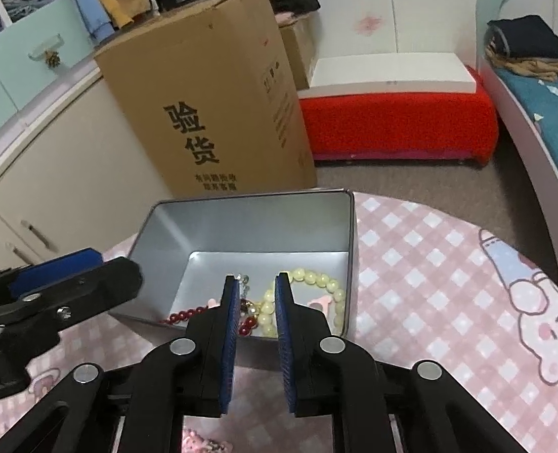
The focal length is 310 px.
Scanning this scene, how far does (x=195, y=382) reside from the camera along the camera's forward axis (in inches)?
2.68

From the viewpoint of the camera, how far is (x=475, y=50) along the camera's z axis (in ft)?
3.341

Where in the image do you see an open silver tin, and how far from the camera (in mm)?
(253, 225), 221 mm

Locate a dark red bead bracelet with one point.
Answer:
[185,315]

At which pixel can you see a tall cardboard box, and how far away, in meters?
[208, 93], 0.724 meters

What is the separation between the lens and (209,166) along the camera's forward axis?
3.078 ft

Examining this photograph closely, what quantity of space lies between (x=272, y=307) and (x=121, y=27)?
3.260 ft

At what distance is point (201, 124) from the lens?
81.3 centimetres

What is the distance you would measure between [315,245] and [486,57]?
4.272ft

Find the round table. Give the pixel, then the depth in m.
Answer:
[461,306], 0.182 m

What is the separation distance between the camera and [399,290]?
203 mm

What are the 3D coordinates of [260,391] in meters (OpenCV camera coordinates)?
(-0.010, 0.106, 0.182)

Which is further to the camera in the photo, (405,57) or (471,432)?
(405,57)

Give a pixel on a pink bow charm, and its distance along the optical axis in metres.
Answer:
(203, 445), 0.160 metres

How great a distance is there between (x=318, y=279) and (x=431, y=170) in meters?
1.192

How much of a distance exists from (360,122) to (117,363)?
3.619 ft

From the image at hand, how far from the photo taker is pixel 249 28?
2.158 ft

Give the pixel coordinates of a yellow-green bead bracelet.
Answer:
(324,280)

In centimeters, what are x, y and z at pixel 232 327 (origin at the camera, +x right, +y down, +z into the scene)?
(-1.4, 3.1, 9.1)

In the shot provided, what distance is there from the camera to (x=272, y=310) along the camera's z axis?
213 mm

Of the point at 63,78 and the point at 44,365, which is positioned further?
the point at 63,78

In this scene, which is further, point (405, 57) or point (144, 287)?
point (405, 57)

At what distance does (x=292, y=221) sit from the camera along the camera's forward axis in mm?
211
